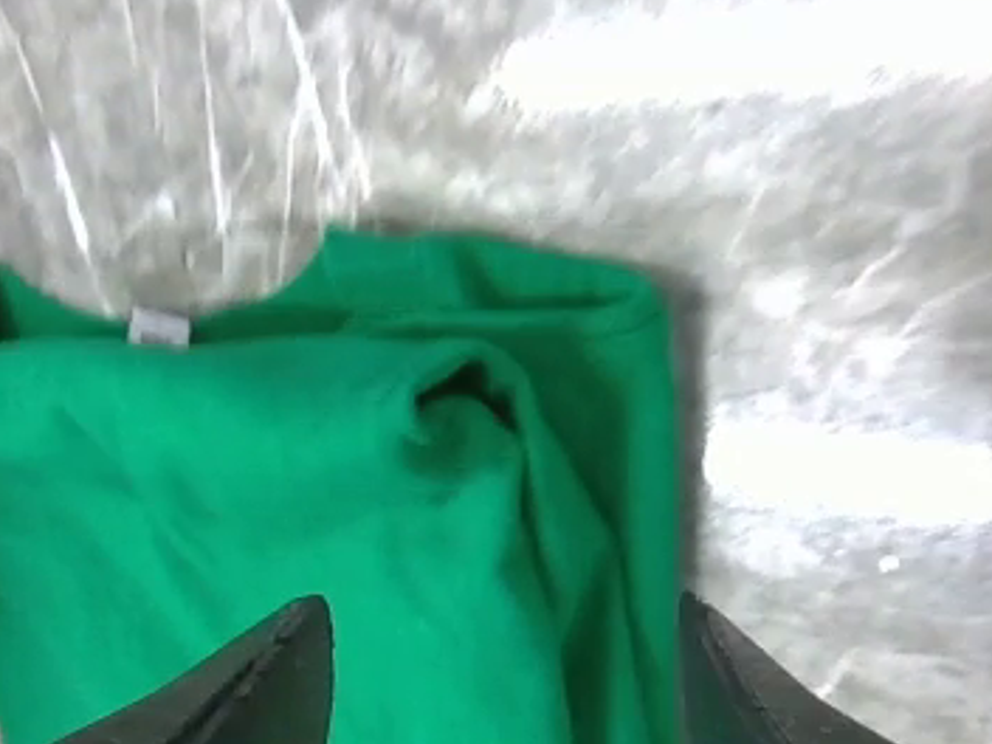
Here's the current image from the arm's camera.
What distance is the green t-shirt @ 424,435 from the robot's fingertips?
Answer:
approximately 4.9 centimetres
